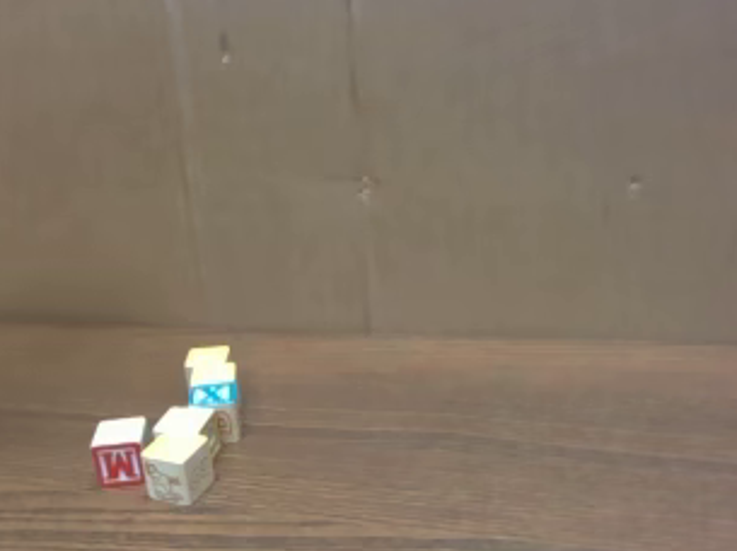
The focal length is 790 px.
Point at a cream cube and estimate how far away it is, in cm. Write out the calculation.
Position in the image: (180, 467)
Edge pixels: (178, 436), (178, 503)
Size in the image = 503 − 436 = 67 px
True size ≈ 3.9 cm
Distance = focal length × true size ÷ size in the image = 790 × 3.9 ÷ 67 = 46.0 cm
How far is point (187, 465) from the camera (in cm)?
44.4
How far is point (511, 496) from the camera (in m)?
0.427
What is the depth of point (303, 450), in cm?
49.3
